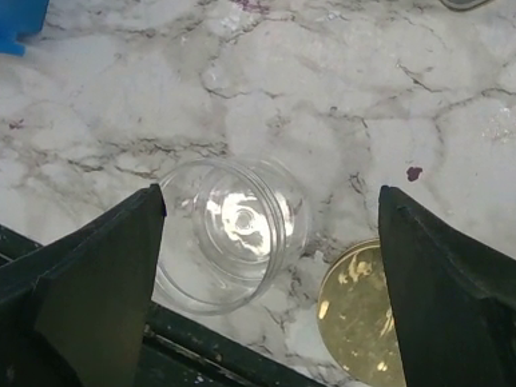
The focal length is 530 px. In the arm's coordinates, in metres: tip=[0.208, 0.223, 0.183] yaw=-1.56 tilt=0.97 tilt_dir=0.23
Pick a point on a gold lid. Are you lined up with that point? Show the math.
Gold lid: at (354, 308)
Where the gripper would land if lowered vertically: (369, 181)
Gap right in the image ≈ -0.009 m
Gap up in the image ≈ -0.073 m
Image right, in the arm's axes = (cos(yaw), sin(yaw)) = (cos(-1.56), sin(-1.56)) = (0.011, -1.000)
Image up, in the arm's axes = (-sin(yaw), cos(yaw)) = (1.000, 0.011)
Move = gap right * image right + gap up * image up = -0.009 * (0.011, -1.000) + (-0.073) * (1.000, 0.011) = (-0.073, 0.008) m
Goal = tip + move = (0.208, 0.223) + (-0.073, 0.008) = (0.135, 0.231) m
Distance to move = sqrt((-0.073)^2 + 0.008^2) = 0.073 m
Lined up (within 0.02 m)? 0.073 >= 0.02, so no
